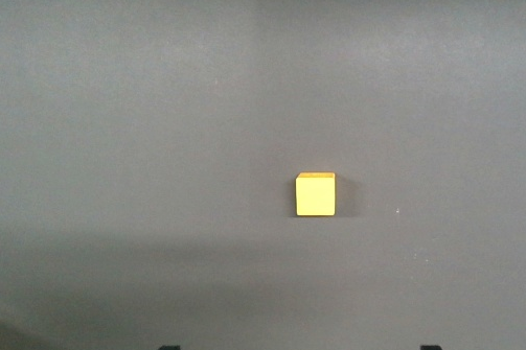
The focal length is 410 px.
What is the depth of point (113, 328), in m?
0.645
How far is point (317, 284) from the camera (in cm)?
61.1
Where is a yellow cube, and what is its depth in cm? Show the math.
Position in the image: (315, 186)
Endpoints: (315, 172), (315, 215)
Size in pixels = 215 - 172 = 43 px
Actual size ≈ 5.7 cm
Depth = focal length · actual size / size in pixels = 410 · 5.7 / 43 = 54.3 cm
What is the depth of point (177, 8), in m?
0.528
